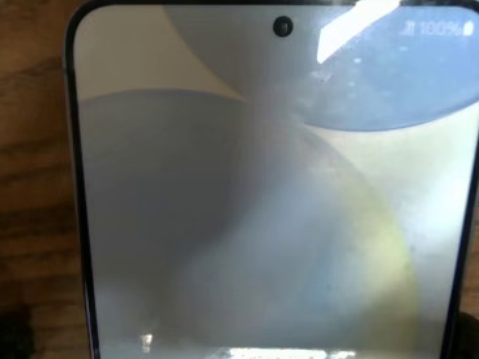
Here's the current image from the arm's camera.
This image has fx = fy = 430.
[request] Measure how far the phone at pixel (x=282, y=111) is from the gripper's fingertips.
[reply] I'd put it at 2.1 inches.
